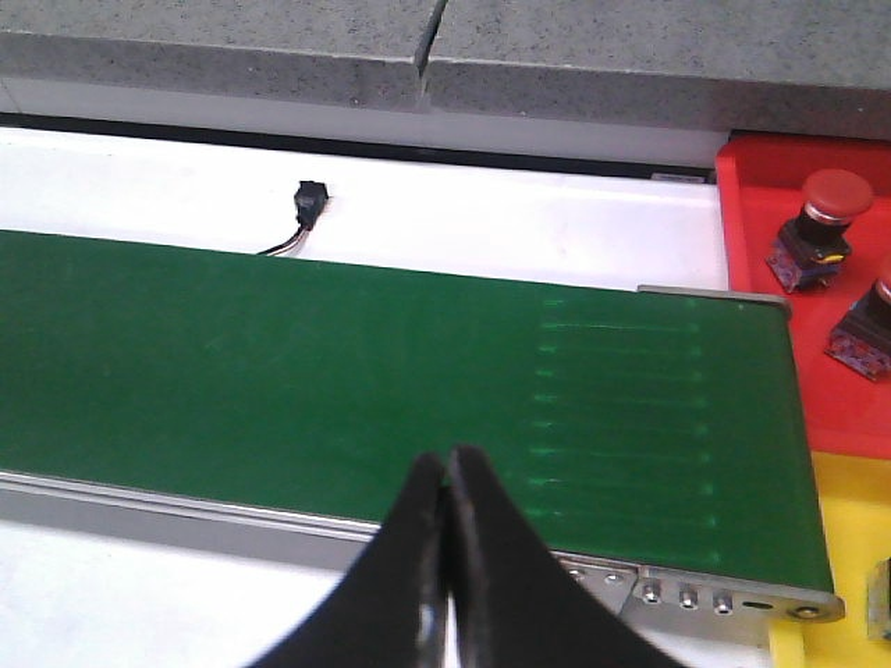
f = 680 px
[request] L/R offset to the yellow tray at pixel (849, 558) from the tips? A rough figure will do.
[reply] 200 mm to the right
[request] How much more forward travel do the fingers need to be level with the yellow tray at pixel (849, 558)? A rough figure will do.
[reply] 185 mm
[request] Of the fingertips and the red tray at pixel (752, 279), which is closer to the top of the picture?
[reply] the red tray at pixel (752, 279)
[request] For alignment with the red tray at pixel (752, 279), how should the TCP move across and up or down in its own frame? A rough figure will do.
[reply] 200 mm to the right / 65 mm down
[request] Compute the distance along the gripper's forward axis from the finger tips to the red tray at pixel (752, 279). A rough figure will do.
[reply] 341 mm
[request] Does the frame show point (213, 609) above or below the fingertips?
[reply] below
